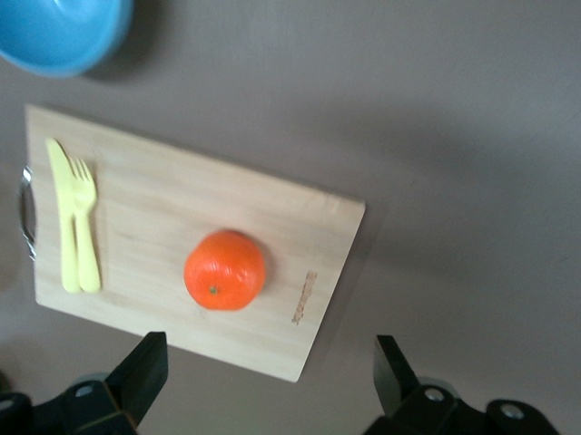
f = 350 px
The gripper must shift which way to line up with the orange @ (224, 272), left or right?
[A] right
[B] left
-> B
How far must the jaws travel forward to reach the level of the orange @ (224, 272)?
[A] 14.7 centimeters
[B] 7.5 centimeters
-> A
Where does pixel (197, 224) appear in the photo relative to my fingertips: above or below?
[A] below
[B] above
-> B
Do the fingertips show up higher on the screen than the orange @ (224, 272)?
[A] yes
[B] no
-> B
